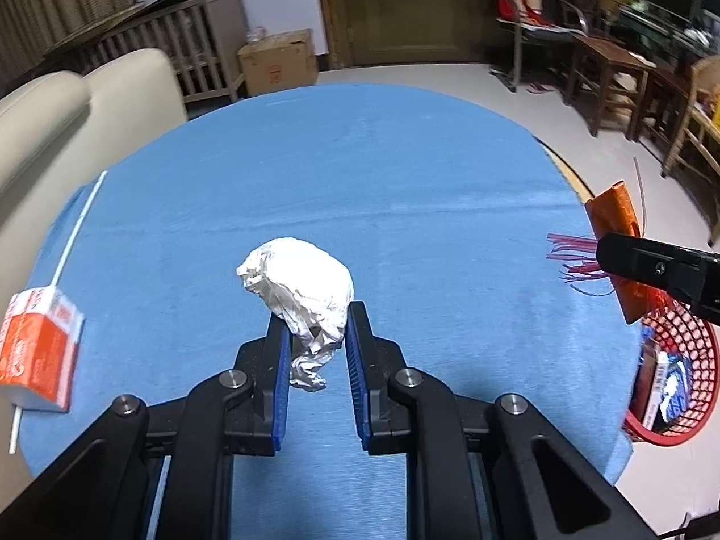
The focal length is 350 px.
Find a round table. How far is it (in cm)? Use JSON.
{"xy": [371, 185], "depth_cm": 47.2}
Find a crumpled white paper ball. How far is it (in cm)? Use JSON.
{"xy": [300, 281], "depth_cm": 11.8}
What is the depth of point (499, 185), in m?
0.43
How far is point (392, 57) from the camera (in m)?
2.47
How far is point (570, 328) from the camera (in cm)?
26.2
